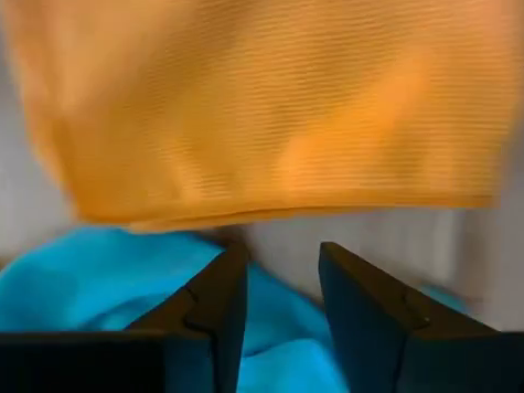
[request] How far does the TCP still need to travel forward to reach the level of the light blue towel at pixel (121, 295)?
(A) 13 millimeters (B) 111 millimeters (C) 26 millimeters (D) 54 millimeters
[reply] (D) 54 millimeters
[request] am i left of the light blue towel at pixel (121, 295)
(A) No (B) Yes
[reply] (A) No
